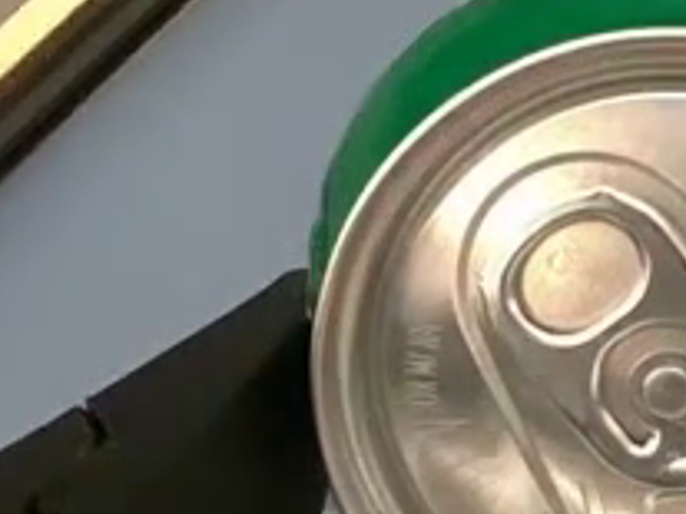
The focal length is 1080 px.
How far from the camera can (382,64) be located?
1.419 ft

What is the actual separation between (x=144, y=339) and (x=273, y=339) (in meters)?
0.34

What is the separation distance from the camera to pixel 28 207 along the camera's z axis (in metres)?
0.44

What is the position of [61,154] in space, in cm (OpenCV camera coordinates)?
(-10.6, -4.1, 44.0)

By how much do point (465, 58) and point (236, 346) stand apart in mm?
30

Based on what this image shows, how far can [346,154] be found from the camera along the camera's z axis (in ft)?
0.30

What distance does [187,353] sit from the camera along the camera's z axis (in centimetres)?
9.2

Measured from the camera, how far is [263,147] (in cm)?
43.2

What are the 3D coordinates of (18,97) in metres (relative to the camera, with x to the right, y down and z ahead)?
(-0.121, -0.062, 0.435)

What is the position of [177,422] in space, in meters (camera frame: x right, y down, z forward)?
(-0.011, 0.011, 0.078)

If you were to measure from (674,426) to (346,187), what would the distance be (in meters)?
0.03

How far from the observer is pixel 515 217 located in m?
0.08

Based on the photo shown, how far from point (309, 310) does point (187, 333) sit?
1.081ft

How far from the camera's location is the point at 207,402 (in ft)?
0.27

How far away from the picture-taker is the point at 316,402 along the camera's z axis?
90 mm

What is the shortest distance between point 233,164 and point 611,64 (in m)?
0.36

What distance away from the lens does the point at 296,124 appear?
432 mm
